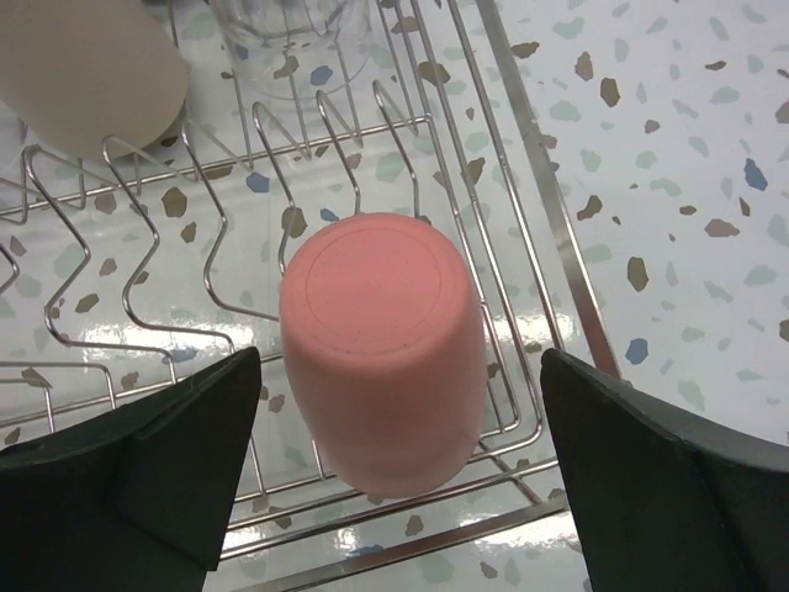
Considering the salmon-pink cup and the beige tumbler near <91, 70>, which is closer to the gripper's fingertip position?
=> salmon-pink cup
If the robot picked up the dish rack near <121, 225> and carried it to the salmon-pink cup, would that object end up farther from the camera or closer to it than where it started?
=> closer
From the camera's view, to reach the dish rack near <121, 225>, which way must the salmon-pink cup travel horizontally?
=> left
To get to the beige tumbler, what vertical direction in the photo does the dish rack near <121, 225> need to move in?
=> up
